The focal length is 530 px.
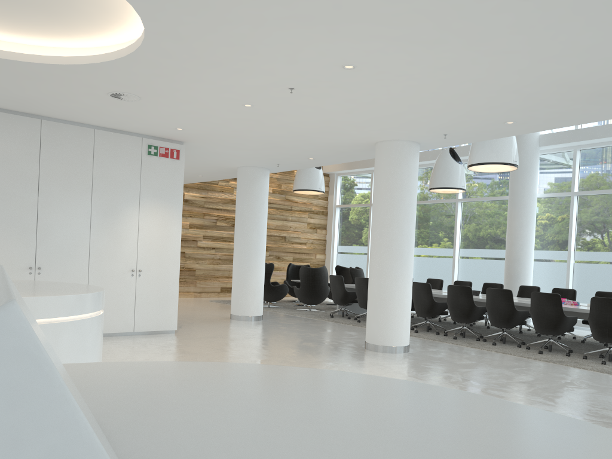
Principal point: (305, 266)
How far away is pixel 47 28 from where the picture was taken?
4.85m

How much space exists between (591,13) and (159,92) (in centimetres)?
430

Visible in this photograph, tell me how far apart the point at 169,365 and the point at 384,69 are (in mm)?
4090

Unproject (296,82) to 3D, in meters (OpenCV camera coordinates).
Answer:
(-0.10, -1.86, 5.38)

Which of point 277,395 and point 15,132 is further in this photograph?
point 15,132

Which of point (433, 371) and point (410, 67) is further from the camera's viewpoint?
point (433, 371)

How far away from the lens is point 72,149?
7524 millimetres

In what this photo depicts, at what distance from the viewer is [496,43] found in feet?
13.8

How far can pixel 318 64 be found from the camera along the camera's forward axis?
484cm

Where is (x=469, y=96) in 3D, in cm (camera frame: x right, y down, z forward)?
(171, -178, 555)

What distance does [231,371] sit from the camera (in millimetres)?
1540

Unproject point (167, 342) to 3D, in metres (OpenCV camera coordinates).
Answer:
(-2.03, 1.11, 7.73)

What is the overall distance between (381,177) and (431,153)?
26.4 feet

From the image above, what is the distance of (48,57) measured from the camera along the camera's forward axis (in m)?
5.18

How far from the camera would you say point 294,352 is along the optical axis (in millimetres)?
7373

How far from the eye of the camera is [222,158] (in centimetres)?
983

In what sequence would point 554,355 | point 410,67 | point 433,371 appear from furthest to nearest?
point 554,355 > point 433,371 > point 410,67

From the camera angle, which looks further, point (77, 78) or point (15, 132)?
point (15, 132)

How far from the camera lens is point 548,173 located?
13.2 meters

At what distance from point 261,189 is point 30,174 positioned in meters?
4.48

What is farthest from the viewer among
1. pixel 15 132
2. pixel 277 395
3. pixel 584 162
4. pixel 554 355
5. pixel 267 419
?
pixel 584 162

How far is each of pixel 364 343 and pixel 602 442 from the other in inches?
296

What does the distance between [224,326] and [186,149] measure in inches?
127
